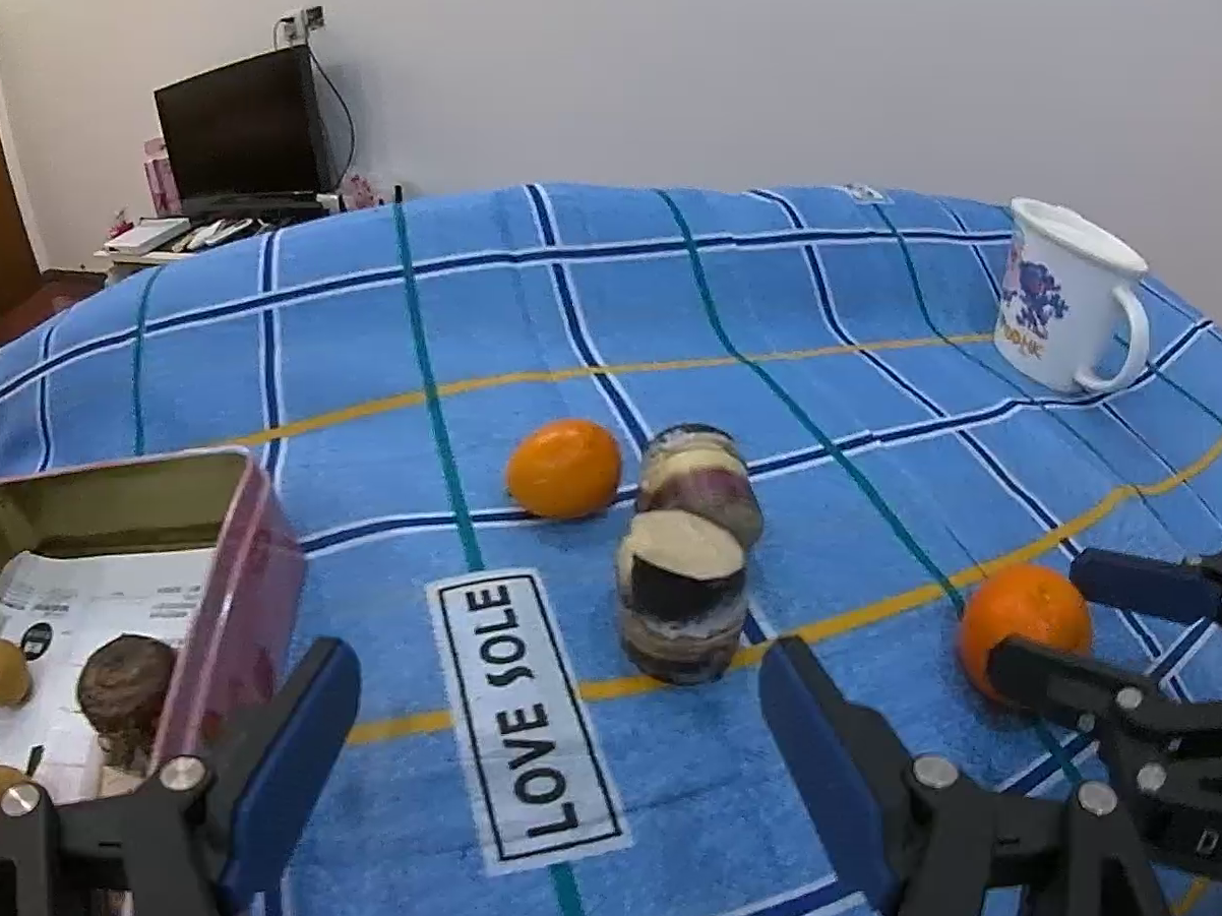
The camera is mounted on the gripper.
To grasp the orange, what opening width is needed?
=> Approximately 4.1 cm.
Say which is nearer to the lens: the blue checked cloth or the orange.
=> The orange, by the look of it.
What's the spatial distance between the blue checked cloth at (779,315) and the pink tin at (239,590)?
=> Somewhere around 30.1 cm.
